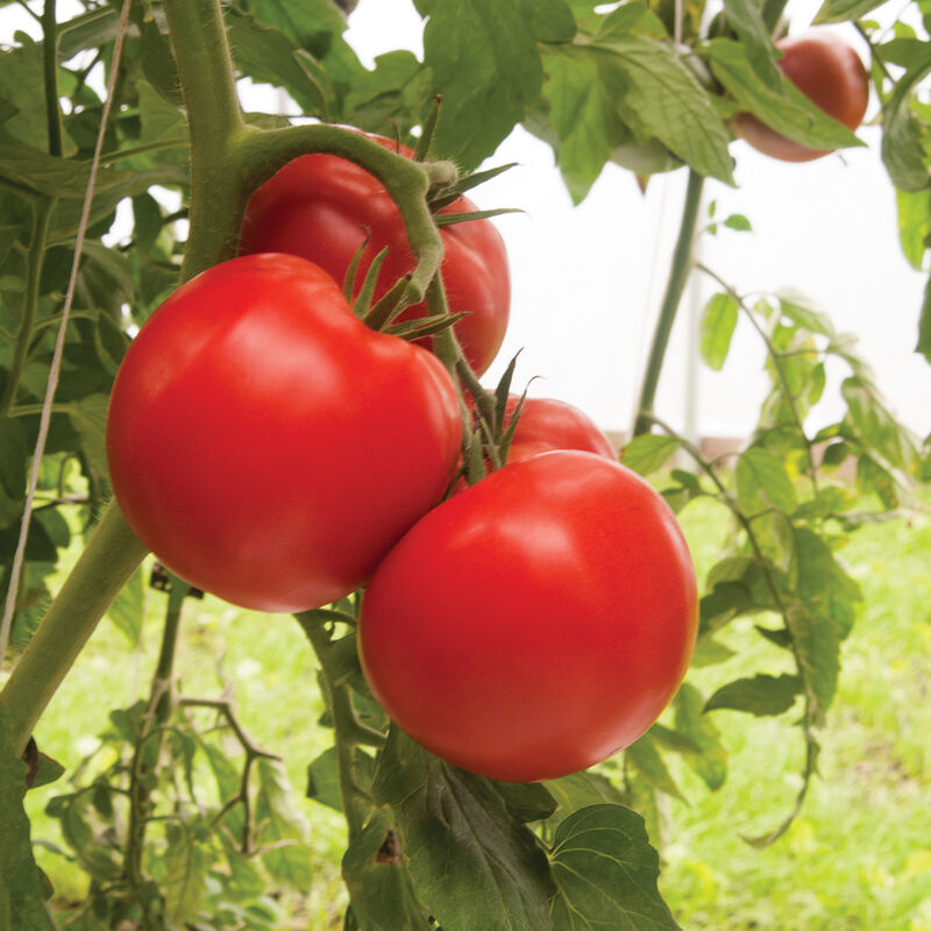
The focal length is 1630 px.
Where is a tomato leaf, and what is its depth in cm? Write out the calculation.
Pixel: (775, 100)
Opposite edges: (706, 51), (861, 144)
Apparent size = √((861 − 706)² + (144 − 51)²) = 181 px
True size ≈ 7.0 cm
Depth = focal length × true size ÷ apparent size = 1630 × 7.0 ÷ 181 = 63.0 cm
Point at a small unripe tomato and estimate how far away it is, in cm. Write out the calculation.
Pixel: (818, 85)
Opposite edges: (764, 154), (850, 47)
Apparent size = √((850 − 764)² + (154 − 47)²) = 137 px
True size ≈ 6.4 cm
Depth = focal length × true size ÷ apparent size = 1630 × 6.4 ÷ 137 = 76.1 cm
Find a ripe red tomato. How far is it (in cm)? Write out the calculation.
Pixel: (275, 436)
Opposite edges: (146, 325), (397, 538)
Apparent size = √((397 − 146)² + (538 − 325)²) = 329 px
True size ≈ 8.2 cm
Depth = focal length × true size ÷ apparent size = 1630 × 8.2 ÷ 329 = 40.6 cm
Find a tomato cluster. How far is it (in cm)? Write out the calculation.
Pixel: (363, 491)
Opposite edges: (168, 300), (652, 719)
Apparent size = √((652 − 168)² + (719 − 300)²) = 640 px
True size ≈ 16.1 cm
Depth = focal length × true size ÷ apparent size = 1630 × 16.1 ÷ 640 = 41.0 cm
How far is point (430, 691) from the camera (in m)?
0.412
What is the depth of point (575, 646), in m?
0.405
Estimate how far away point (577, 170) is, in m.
0.646
